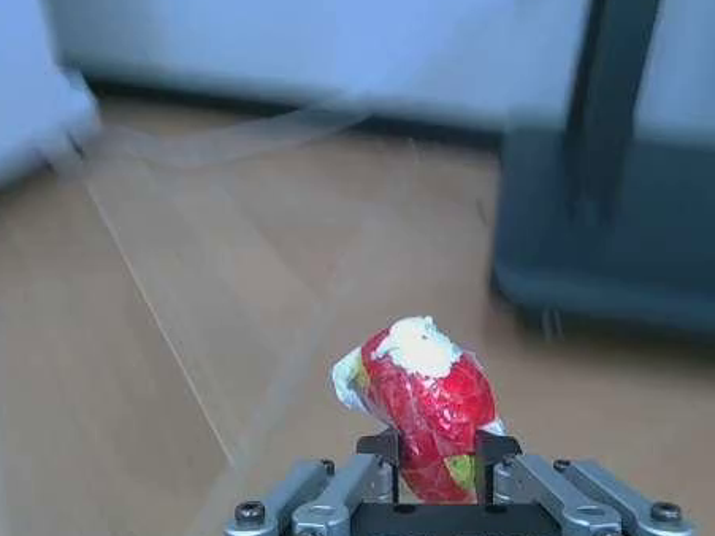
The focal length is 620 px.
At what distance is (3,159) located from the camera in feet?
2.293

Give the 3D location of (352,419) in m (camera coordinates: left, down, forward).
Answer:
(0.003, 0.117, 0.473)

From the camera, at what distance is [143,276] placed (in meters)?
0.633

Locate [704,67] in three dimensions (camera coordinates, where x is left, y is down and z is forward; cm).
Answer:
(-44.8, -25.9, 77.9)

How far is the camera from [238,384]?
0.505 metres

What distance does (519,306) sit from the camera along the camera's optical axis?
488 millimetres

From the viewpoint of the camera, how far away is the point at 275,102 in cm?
96.8

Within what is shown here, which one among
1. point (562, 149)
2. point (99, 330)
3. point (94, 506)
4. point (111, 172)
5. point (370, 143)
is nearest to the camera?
point (94, 506)

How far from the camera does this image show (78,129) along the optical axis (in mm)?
809

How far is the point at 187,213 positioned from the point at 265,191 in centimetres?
10.7

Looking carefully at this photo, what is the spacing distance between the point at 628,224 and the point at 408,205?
292 millimetres

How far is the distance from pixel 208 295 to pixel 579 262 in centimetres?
34.5

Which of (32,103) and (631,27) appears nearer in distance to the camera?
(631,27)

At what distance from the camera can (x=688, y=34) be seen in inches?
30.19

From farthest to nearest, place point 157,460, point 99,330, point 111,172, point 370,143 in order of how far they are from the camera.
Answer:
1. point 370,143
2. point 111,172
3. point 99,330
4. point 157,460

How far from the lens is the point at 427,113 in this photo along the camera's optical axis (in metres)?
0.913

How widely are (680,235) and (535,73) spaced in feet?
1.233

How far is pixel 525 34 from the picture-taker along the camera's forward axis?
82.3 centimetres

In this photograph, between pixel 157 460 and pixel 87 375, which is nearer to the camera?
pixel 157 460

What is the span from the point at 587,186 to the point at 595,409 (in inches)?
8.08

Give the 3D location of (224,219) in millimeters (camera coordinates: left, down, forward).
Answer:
(153, -55, 740)

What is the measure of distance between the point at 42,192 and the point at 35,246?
132 mm
